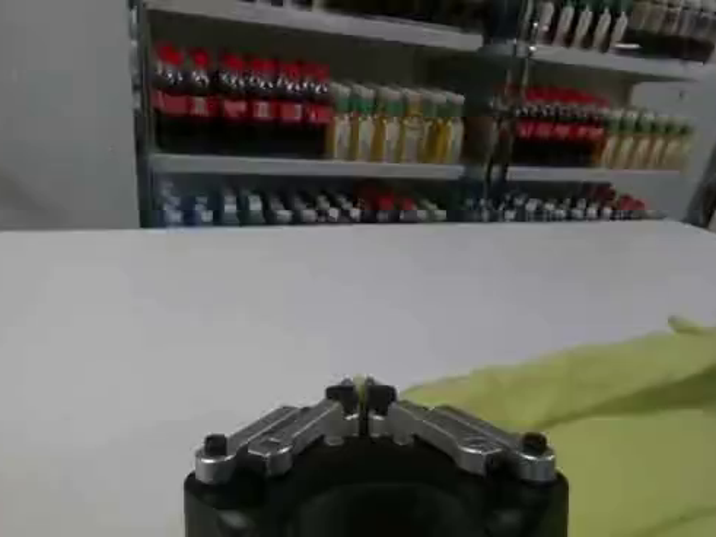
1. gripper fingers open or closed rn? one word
Closed
2. Between the spot at (621,423) and the spot at pixel (323,272), how far is it, in m? Tell me briefly.
About 0.270 metres apart.
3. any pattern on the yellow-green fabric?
no, plain solid colour
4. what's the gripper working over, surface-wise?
It's over a plain white tabletop or counter.
